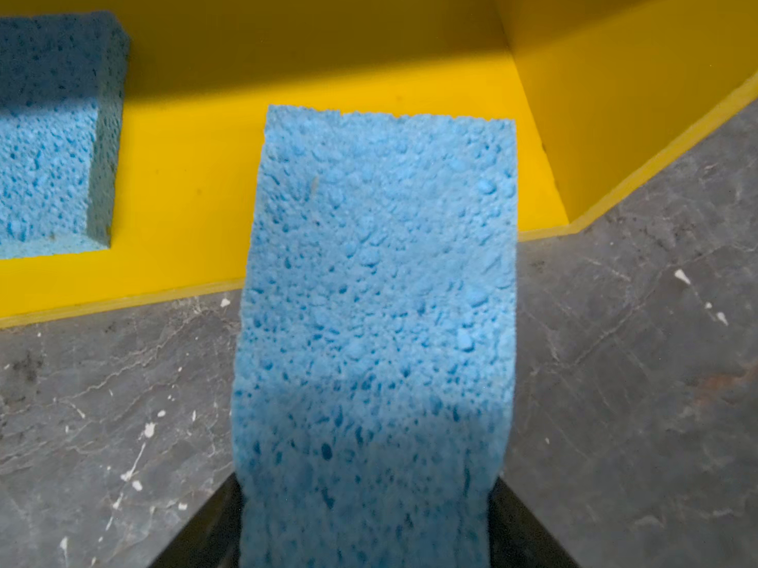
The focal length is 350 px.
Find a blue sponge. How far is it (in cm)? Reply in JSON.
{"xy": [14, 194], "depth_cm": 14.9}
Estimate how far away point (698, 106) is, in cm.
10.4
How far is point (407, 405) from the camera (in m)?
0.079
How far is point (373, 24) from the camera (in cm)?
19.4
